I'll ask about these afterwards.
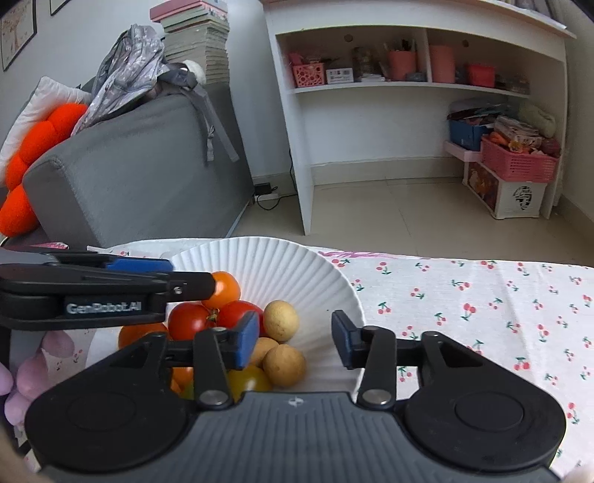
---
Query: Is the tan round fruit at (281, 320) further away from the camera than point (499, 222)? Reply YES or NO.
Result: NO
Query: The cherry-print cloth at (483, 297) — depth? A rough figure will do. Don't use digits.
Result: one hundred ninety-eight millimetres
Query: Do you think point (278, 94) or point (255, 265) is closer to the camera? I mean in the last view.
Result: point (255, 265)
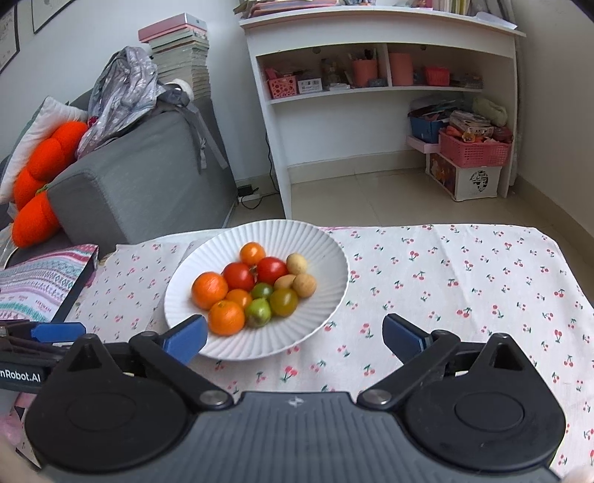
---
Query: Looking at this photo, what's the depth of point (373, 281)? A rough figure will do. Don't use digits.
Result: three hundred nineteen millimetres
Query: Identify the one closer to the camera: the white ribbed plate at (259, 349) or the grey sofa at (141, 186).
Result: the white ribbed plate
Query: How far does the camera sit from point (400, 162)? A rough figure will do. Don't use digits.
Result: one thousand two hundred seventy-five millimetres
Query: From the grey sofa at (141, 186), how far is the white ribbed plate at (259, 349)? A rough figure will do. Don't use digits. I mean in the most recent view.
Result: four hundred eighty-four millimetres
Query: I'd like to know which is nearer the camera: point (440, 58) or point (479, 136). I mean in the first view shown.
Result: point (440, 58)
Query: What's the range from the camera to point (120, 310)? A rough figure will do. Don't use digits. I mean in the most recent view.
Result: three hundred fifty-three millimetres
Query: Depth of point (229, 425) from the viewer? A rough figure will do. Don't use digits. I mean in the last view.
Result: forty-five millimetres
